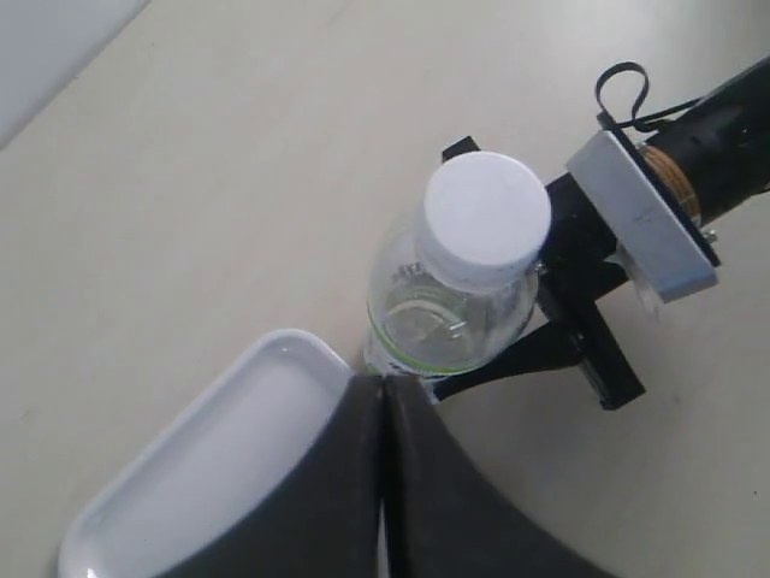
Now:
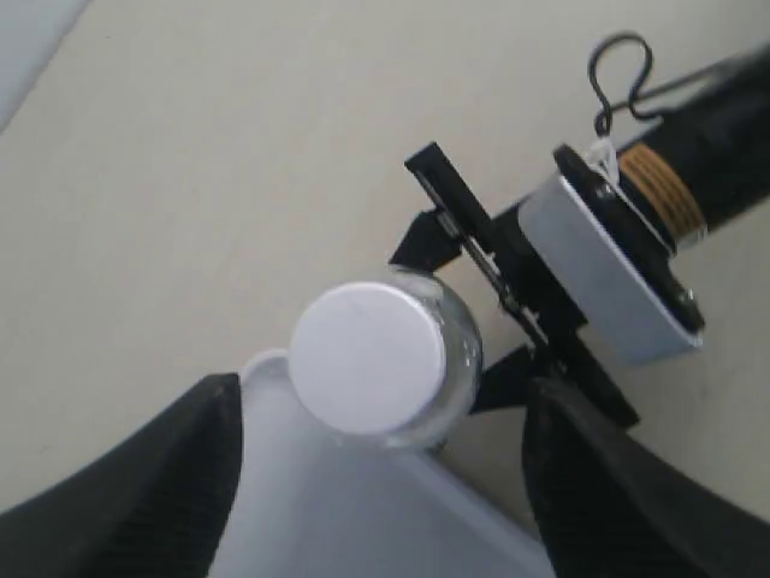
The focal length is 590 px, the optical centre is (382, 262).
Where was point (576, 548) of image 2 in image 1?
on the gripper
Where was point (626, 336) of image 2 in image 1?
[660, 264]
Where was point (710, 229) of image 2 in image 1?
[703, 221]
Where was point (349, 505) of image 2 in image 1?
hidden
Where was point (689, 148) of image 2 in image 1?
[686, 147]
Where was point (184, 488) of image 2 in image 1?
on the gripper
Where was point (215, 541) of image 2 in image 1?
on the gripper
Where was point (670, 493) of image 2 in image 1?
on the gripper
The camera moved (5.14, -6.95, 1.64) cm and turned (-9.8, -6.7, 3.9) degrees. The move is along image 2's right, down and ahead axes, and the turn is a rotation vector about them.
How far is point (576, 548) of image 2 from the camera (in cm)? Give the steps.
Match in image 1: it moves with the camera, so can't triangulate
Depth by eye ≈ 9.4 cm
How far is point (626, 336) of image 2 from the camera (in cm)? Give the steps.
Match in image 1: (660, 264)
Lens distortion: small
With the camera's turn undone = (660, 264) rotated by (9.8, 6.7, -3.9) degrees = (752, 136)
Disparity in y = 136 − 336 = -200 px
Pixels from centre = 136 − 262 = -126 px
Depth = (focal length × move down − pixels from centre × move ahead) / disparity = (590 × (-6.95) − (-126) × 1.64) / (-200) = (-4100.5 − (-206.64)) / (-200) = -3893.86 / (-200) = 19.5 cm
